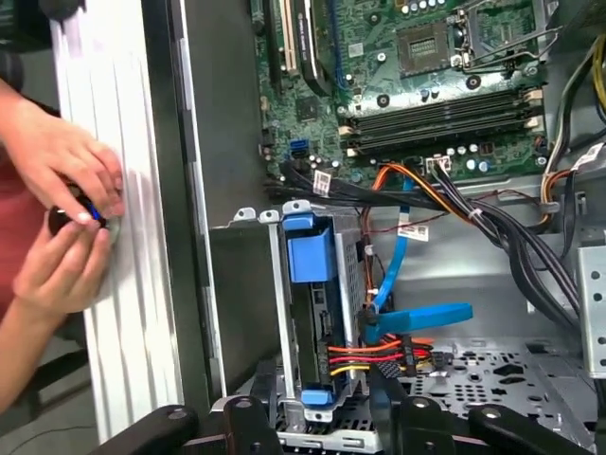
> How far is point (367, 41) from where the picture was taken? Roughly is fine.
around 34 cm
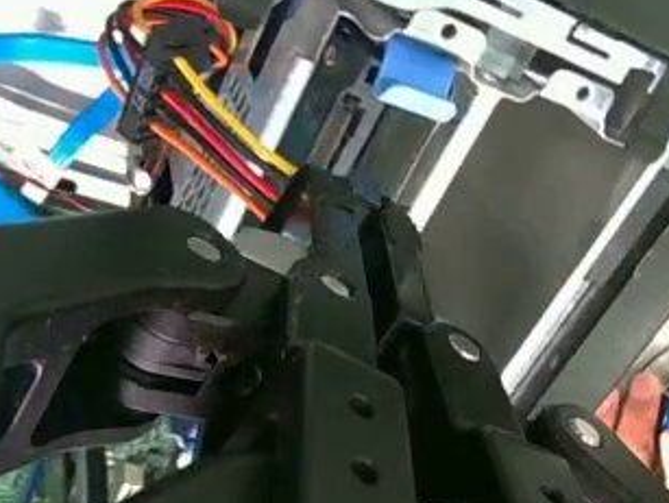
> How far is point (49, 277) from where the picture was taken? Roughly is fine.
around 9 cm
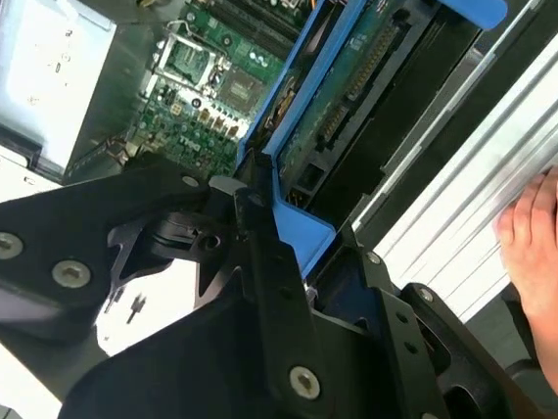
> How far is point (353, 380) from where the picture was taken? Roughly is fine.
around 8 cm
